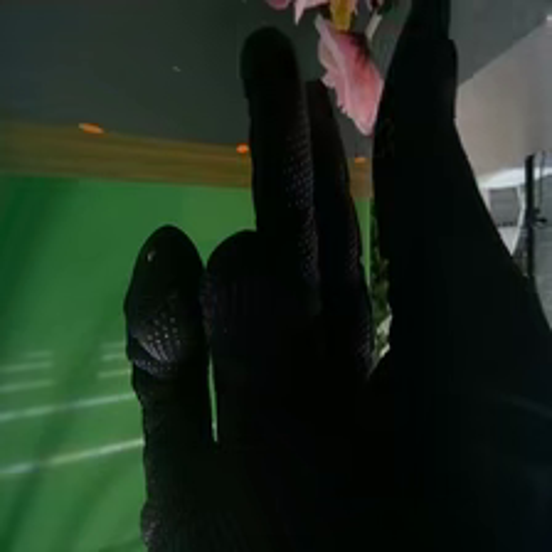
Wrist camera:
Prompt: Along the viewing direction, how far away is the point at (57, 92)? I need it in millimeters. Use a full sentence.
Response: The estimated depth of the point at (57, 92) from the camera is 212 millimeters.

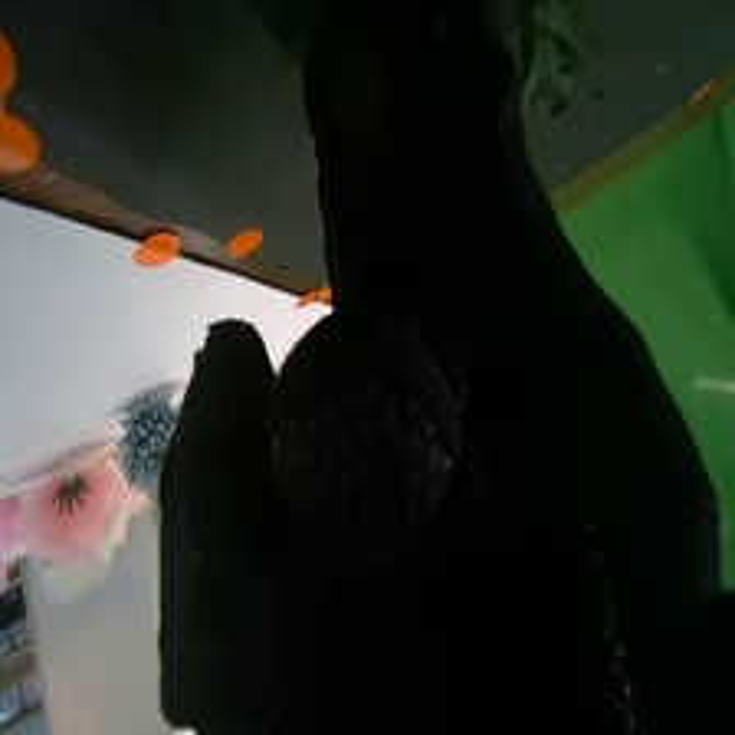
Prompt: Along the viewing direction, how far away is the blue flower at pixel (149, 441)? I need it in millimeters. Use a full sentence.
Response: The estimated depth of the blue flower at pixel (149, 441) from the camera is 204 millimeters.

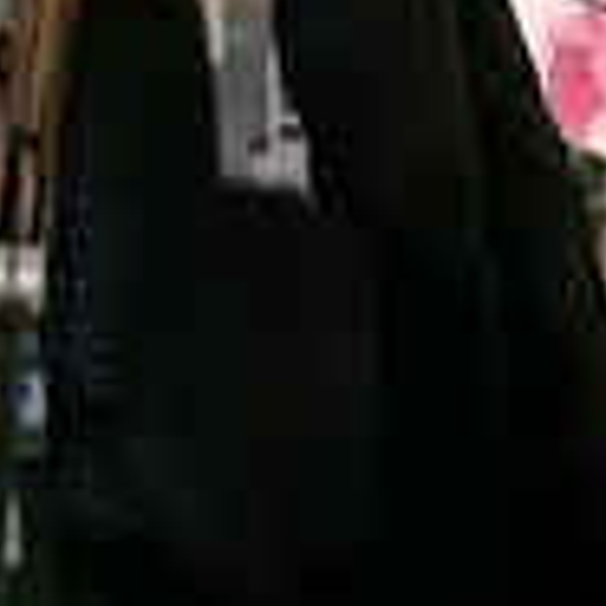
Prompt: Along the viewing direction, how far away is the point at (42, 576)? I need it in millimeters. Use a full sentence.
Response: The estimated depth of the point at (42, 576) from the camera is 786 millimeters.

